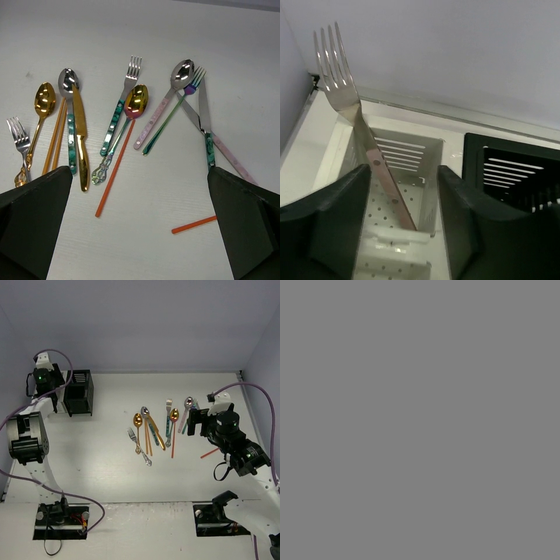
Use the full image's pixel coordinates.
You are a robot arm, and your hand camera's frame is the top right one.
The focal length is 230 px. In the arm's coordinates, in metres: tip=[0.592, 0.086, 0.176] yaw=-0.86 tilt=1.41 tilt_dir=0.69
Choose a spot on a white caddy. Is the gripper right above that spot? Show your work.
White caddy: pixel (420, 142)
Spot straight below the gripper: (397, 197)
Error right in the image ≈ 0.016 m
Error up in the image ≈ 0.037 m
Image right, in the arm's axes = (cos(yaw), sin(yaw)) = (cos(-0.86), sin(-0.86)) = (0.652, -0.758)
Image up, in the arm's axes = (-sin(yaw), cos(yaw)) = (0.758, 0.652)
Move = error right × image right + error up × image up = 0.016 × (0.652, -0.758) + 0.037 × (0.758, 0.652) = (0.038, 0.012) m
Goal = tip + move = (0.592, 0.086) + (0.038, 0.012) = (0.630, 0.098) m
Length of the move = √(0.038² + 0.012²) = 0.040 m
Lined up (within 0.02 m)? 0.040 ≥ 0.02, so no
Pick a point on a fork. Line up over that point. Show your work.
Fork: pixel (353, 111)
Spot straight below the gripper: (397, 197)
Error right in the image ≈ -0.039 m
Error up in the image ≈ 0.047 m
Image right, in the arm's axes = (cos(yaw), sin(yaw)) = (cos(-0.86), sin(-0.86)) = (0.652, -0.758)
Image up, in the arm's axes = (-sin(yaw), cos(yaw)) = (0.758, 0.652)
Move = error right × image right + error up × image up = -0.039 × (0.652, -0.758) + 0.047 × (0.758, 0.652) = (0.010, 0.060) m
Goal = tip + move = (0.592, 0.086) + (0.010, 0.060) = (0.602, 0.146) m
Length of the move = √(0.010² + 0.060²) = 0.061 m
Lined up to begin with (within 0.02 m)? 0.061 ≥ 0.02, so no
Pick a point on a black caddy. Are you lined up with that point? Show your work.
Black caddy: pixel (507, 152)
Spot straight below the gripper: (397, 197)
Error right in the image ≈ 0.089 m
Error up in the image ≈ 0.028 m
Image right, in the arm's axes = (cos(yaw), sin(yaw)) = (cos(-0.86), sin(-0.86)) = (0.652, -0.758)
Image up, in the arm's axes = (-sin(yaw), cos(yaw)) = (0.758, 0.652)
Move = error right × image right + error up × image up = 0.089 × (0.652, -0.758) + 0.028 × (0.758, 0.652) = (0.079, -0.049) m
Goal = tip + move = (0.592, 0.086) + (0.079, -0.049) = (0.671, 0.037) m
Length of the move = √(0.079² + (-0.049)²) = 0.093 m
Lined up (within 0.02 m)? 0.093 ≥ 0.02, so no
